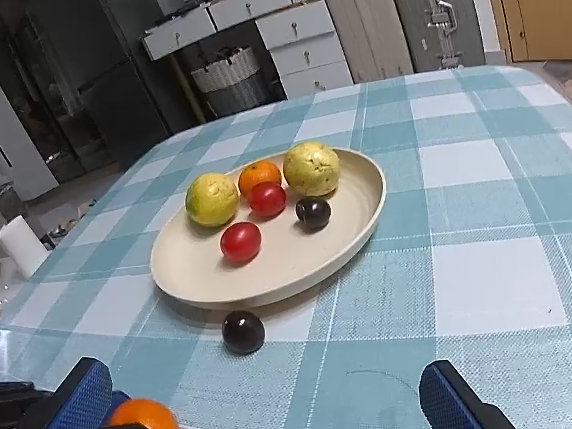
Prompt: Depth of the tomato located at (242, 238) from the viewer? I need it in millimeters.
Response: 272 mm

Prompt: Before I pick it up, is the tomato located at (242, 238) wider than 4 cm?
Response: no

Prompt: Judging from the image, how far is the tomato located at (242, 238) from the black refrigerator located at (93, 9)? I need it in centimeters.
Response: 209.0 cm

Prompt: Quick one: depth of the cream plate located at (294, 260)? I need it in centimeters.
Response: 26.9 cm

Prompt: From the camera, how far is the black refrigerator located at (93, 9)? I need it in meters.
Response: 1.561 m

